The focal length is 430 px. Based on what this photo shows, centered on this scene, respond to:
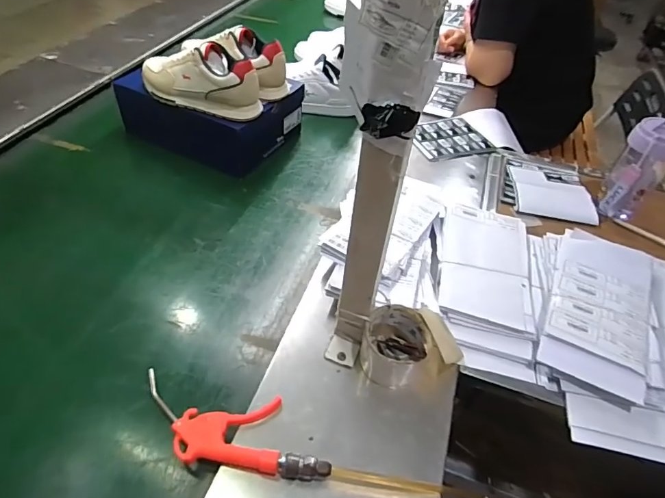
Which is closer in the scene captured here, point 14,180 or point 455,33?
point 14,180

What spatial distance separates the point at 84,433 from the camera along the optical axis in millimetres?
525

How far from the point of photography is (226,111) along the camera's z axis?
2.656ft

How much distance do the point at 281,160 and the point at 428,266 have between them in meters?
0.42

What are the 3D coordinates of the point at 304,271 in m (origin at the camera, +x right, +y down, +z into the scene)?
(-0.049, 0.037, 0.731)

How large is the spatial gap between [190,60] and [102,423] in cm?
61.5

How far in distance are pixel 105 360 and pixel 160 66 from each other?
1.855ft

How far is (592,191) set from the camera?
0.88 m

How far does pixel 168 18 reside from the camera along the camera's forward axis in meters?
1.39

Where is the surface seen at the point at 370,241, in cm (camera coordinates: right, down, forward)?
(4.0, -0.8, 46.5)

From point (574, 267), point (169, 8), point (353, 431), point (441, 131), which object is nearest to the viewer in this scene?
point (353, 431)

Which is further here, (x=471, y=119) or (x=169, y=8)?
(x=169, y=8)

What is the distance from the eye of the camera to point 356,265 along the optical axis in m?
0.50

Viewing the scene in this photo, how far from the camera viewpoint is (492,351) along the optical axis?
61.9 centimetres

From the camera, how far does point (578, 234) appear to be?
2.466 ft

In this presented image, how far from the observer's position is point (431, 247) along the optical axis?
0.72m

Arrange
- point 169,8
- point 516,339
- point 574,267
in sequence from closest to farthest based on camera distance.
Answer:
point 516,339 → point 574,267 → point 169,8

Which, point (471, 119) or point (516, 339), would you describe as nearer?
point (516, 339)

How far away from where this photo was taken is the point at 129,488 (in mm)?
490

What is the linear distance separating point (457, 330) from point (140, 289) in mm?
479

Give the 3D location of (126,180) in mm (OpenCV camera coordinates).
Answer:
(-430, -142, 873)

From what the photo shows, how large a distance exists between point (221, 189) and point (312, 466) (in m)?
0.56

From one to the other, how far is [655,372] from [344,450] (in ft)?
1.33
